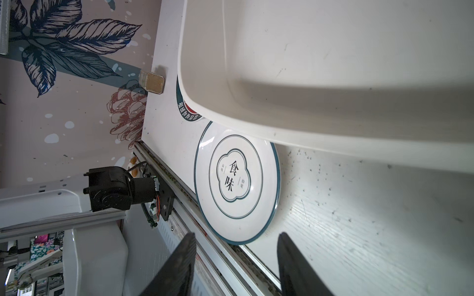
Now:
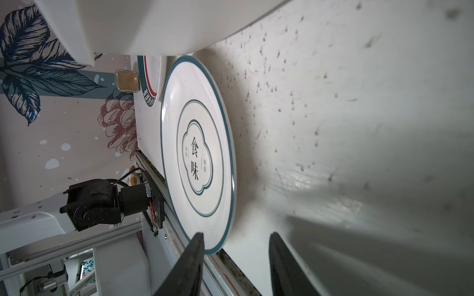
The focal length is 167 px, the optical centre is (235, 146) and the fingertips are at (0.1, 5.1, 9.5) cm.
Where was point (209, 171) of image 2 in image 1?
[246, 188]
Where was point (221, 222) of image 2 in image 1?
[253, 225]
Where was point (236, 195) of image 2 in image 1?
[276, 211]
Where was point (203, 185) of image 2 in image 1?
[237, 196]
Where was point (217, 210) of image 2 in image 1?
[248, 216]
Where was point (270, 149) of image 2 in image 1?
[300, 188]
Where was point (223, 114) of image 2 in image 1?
[276, 159]
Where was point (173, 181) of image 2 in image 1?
[202, 186]
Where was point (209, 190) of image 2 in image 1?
[242, 201]
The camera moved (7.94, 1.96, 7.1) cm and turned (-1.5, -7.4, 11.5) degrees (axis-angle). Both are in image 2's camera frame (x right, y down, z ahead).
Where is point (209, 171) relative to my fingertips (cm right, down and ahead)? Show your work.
Match in image 1: (246, 188)
Lens distortion: small
With the camera's turn undone = (246, 188) rotated by (1.5, 7.4, -11.5) degrees = (276, 179)
Shift in x = 276 − 209 = 67 px
Pixels from centre = 276 − 235 = 41 px
Depth = (focal length × move right − pixels from centre × move ahead) / shift = (167 × 7.94 − 41 × 7.1) / 67 = (1325.98 − 291.1) / 67 = 1034.88 / 67 = 15.4 cm
Right of the camera = (x − centre x) × depth / focal length = (209 − 235) × 15.4 / 167 = -2.4 cm
Down from the camera = (y − centre y) × depth / focal length = (171 − 146) × 15.4 / 167 = 2.3 cm
From the fingertips = (right, down, depth) − fingertips = (-2.4, 2.3, 15.4) − (0.1, 5.1, 9.5) = (-2.5, -2.8, 5.9) cm
Between the fingers? no
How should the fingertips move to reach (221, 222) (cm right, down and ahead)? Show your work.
Match in image 1: (253, 225)
Lens distortion: small
With the camera's turn undone = (253, 225) rotated by (1.5, 7.4, -11.5) degrees = (290, 214)
Shift in x = 290 − 221 = 69 px
Pixels from centre = 290 − 235 = 55 px
Depth = (focal length × move right − pixels from centre × move ahead) / shift = (167 × 7.94 − 55 × 7.1) / 69 = (1325.98 − 390.5) / 69 = 935.48 / 69 = 13.6 cm
Right of the camera ≈ -1.2 cm
Down from the camera ≈ 5.8 cm
From the fingertips = (right, down, depth) − fingertips = (-1.2, 5.8, 13.6) − (0.1, 5.1, 9.5) = (-1.3, 0.7, 4.1) cm
Between the fingers? no
